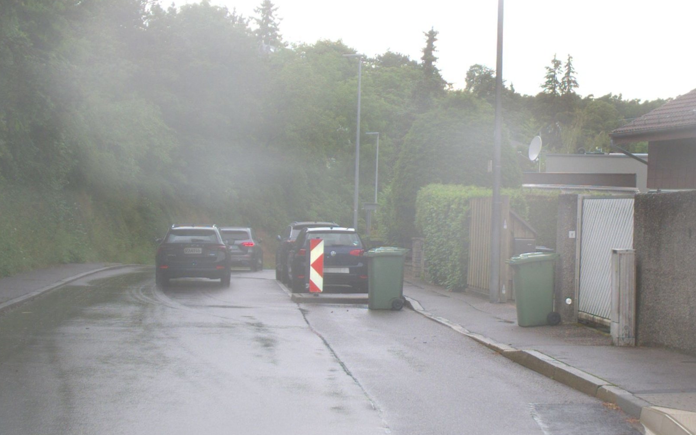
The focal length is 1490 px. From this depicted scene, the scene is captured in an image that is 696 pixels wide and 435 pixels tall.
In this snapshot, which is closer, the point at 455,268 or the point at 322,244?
the point at 322,244

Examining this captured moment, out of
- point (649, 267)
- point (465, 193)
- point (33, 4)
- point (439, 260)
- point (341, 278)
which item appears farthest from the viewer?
point (439, 260)

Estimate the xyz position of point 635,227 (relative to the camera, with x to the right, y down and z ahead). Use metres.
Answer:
(3.77, 0.14, 19.53)

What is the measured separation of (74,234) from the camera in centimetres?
4749

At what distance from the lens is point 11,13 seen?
75.9ft

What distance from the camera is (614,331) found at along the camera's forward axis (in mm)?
20075

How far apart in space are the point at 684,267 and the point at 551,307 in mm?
5196

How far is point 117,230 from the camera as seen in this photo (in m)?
61.0

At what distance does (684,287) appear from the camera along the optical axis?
16.5m

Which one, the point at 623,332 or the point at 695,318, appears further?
the point at 623,332

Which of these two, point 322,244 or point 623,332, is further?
point 322,244

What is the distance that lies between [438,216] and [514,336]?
14.7 metres

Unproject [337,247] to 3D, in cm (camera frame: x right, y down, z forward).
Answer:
(-21, 57, 2780)

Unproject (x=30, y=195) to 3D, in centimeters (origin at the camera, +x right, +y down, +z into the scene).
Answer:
(-906, -62, 4230)

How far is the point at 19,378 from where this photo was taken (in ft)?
46.4

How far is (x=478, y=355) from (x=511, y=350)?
2.02 ft

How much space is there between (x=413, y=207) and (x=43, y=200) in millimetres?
11314

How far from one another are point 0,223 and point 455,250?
11953 mm

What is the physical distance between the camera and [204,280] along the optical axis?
28.0 m

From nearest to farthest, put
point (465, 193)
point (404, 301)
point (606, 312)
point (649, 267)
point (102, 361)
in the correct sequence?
point (102, 361)
point (649, 267)
point (606, 312)
point (404, 301)
point (465, 193)

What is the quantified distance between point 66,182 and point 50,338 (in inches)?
1218

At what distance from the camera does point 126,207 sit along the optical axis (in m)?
67.6

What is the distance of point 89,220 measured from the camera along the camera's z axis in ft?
183
